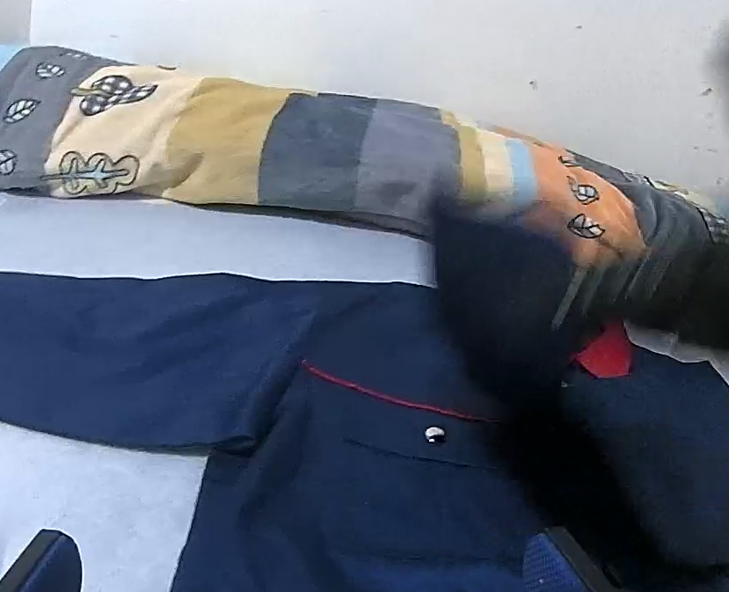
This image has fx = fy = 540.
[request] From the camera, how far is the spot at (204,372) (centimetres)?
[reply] I'd say 34.5 cm.
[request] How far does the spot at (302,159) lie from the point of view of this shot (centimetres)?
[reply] It's about 58.8 cm away.
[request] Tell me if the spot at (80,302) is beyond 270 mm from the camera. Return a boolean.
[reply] True
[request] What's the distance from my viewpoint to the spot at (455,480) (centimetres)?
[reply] Roughly 31.3 cm from the viewpoint.
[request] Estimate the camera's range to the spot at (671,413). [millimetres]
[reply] 427 mm or so.
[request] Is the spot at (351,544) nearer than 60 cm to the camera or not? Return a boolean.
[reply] True
